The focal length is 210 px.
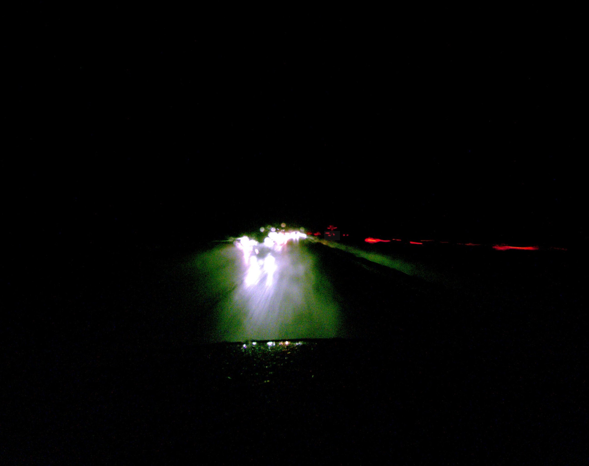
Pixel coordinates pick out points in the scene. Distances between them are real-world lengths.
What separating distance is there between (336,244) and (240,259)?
290 inches

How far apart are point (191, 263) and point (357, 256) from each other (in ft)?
32.5

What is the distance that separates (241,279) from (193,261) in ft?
24.8

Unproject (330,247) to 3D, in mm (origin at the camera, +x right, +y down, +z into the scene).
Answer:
(3175, 1085, 18632)

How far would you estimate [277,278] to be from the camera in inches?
303

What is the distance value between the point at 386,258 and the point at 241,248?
19.1m

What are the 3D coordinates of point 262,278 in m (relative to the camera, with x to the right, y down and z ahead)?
(-1.28, 1.64, 7.97)

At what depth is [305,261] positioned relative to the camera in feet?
39.7

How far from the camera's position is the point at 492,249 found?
16.1 metres

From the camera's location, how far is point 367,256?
916 centimetres

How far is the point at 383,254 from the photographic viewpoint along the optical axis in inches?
307

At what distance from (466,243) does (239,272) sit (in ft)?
66.7

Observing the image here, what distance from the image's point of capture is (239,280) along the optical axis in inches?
305

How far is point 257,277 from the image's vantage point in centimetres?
813

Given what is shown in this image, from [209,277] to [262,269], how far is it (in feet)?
8.03

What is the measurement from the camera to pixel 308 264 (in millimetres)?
11093

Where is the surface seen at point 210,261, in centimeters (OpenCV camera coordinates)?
(-556, 170, 1346)

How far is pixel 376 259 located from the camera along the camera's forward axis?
8205mm
